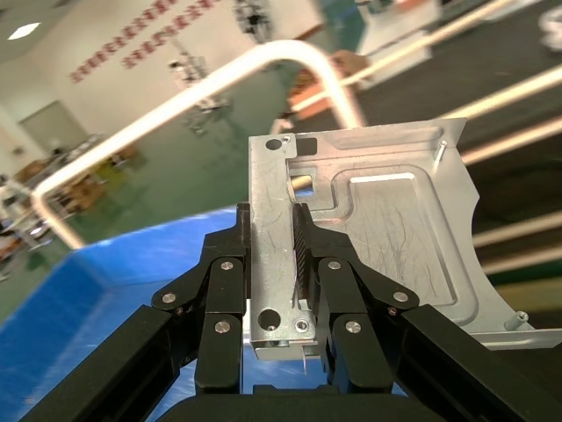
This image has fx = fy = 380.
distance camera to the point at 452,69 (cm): 125
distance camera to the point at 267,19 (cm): 432
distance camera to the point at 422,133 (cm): 22
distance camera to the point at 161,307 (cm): 10
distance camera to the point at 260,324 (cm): 14
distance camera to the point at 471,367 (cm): 8
